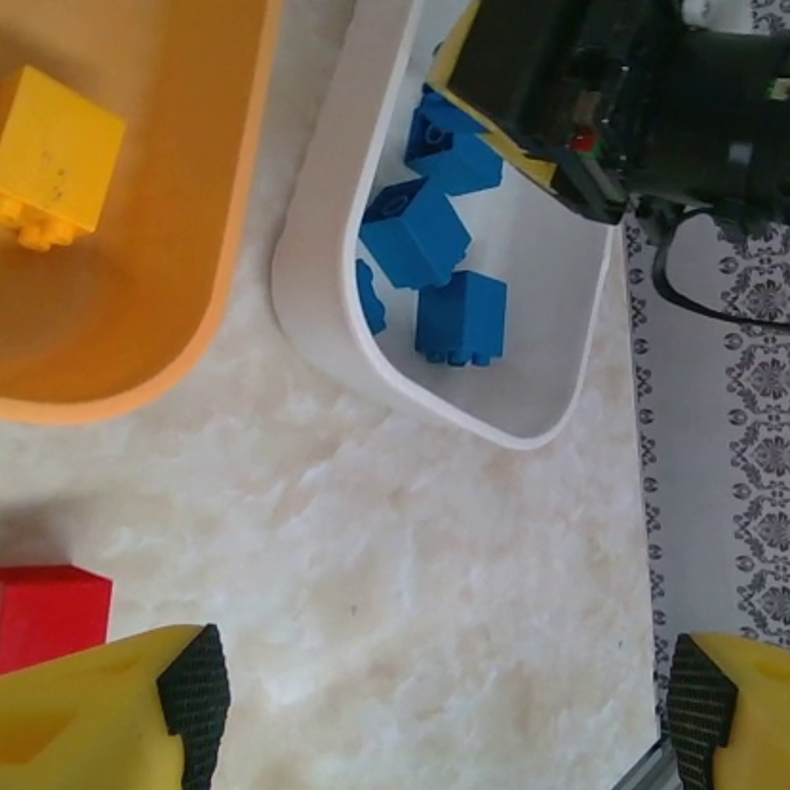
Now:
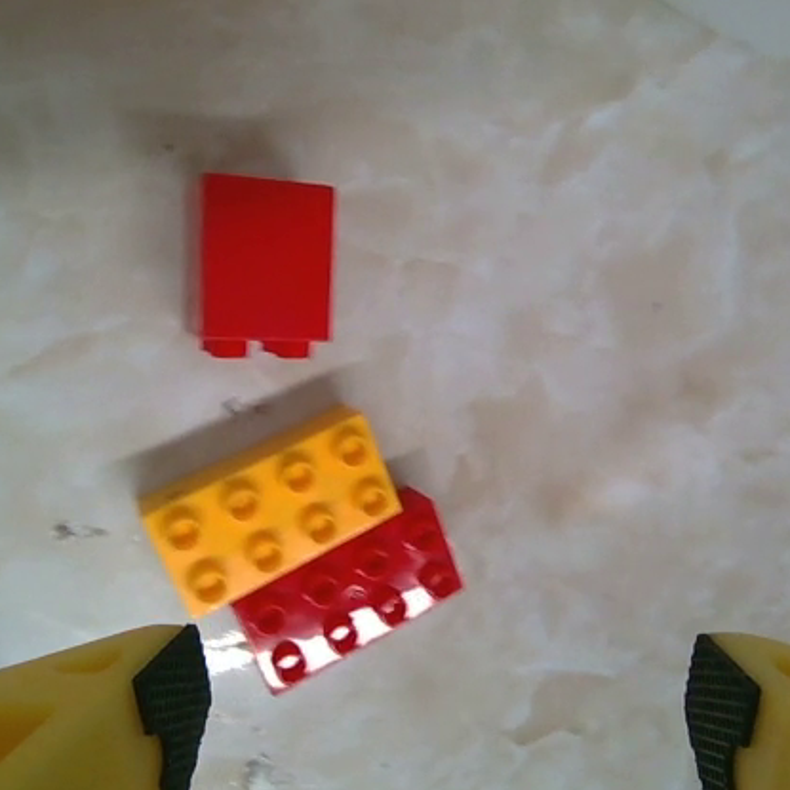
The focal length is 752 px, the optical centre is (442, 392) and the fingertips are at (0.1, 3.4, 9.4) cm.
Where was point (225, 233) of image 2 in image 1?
[13, 618]
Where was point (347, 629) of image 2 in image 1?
out of view
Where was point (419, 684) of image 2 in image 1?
out of view
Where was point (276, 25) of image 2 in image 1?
[64, 432]
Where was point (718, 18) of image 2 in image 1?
[391, 403]
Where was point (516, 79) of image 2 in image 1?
[251, 451]
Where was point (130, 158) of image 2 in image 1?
out of view
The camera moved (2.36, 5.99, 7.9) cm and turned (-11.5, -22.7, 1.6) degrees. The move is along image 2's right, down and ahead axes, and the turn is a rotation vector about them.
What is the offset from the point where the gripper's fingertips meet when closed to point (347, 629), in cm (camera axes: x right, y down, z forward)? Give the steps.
Same point in image 1: out of view, so can't triangulate
Depth by eye ≈ 21.1 cm
Right of the camera = (x - centre x) · depth / focal length = (347 - 442) · 21.1 / 752 = -2.7 cm
Down from the camera = (y - centre y) · depth / focal length = (629 - 392) · 21.1 / 752 = 6.6 cm
From the fingertips = (right, down, depth) - fingertips = (-2.7, 6.6, 21.1) - (0.1, 3.4, 9.4) = (-2.8, 3.2, 11.7) cm
If I closed now, would that point be between the fingertips? no
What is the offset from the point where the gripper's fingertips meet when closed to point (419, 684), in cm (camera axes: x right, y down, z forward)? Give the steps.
Same point in image 1: out of view, so can't triangulate
Depth by eye ≈ 24.9 cm
Right of the camera = (x - centre x) · depth / focal length = (419 - 442) · 24.9 / 752 = -0.8 cm
Down from the camera = (y - centre y) · depth / focal length = (684 - 392) · 24.9 / 752 = 9.7 cm
From the fingertips = (right, down, depth) - fingertips = (-0.8, 9.7, 24.9) - (0.1, 3.4, 9.4) = (-0.9, 6.3, 15.5) cm
If I closed now, would that point be between the fingertips? no
